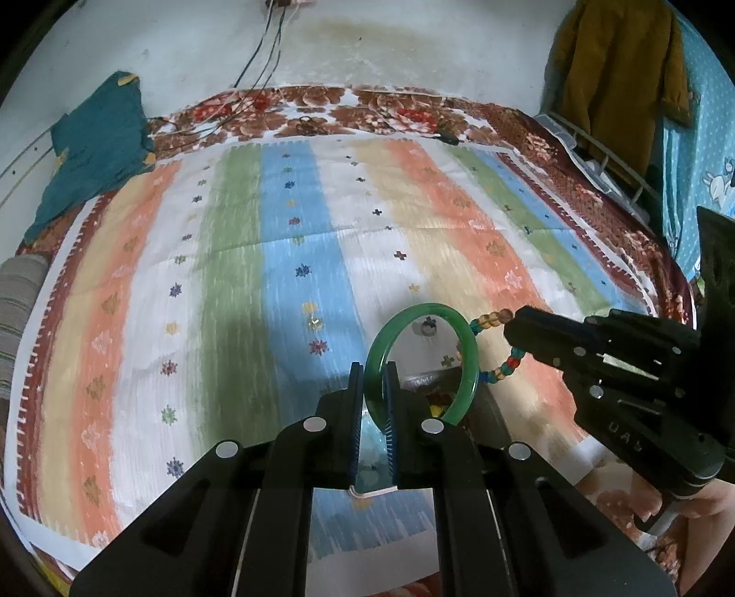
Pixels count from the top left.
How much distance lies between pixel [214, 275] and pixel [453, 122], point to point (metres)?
0.894 metres

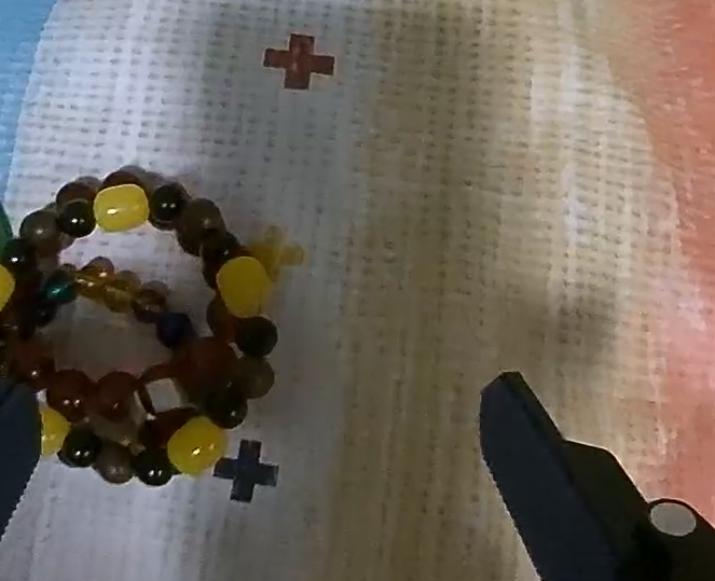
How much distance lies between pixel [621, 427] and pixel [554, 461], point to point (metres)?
0.090 metres

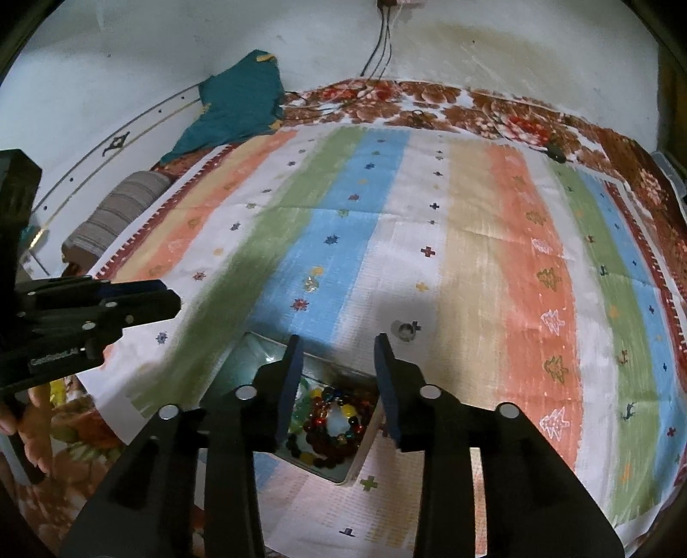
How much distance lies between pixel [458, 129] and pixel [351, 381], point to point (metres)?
0.720 metres

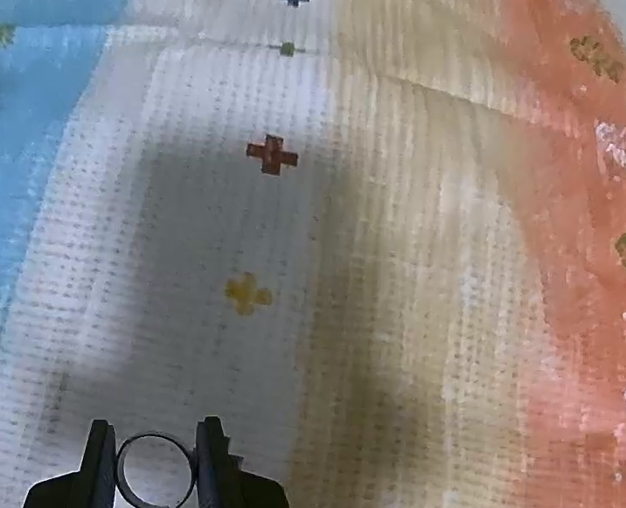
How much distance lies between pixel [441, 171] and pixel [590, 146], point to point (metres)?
0.102 metres

